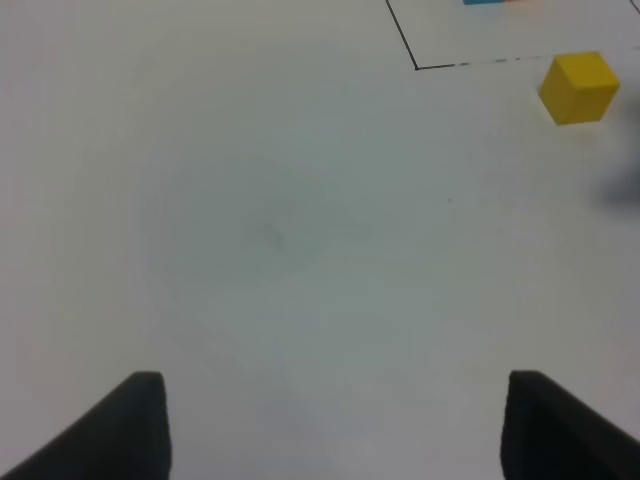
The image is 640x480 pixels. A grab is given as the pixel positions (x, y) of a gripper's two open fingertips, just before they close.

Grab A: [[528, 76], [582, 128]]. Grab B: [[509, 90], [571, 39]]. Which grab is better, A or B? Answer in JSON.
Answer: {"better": "A", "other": "slips"}

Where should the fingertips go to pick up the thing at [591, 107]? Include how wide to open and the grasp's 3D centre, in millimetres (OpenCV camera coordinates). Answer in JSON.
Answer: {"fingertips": [[538, 72], [570, 128]], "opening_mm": 63, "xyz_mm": [183, -107, 478]}

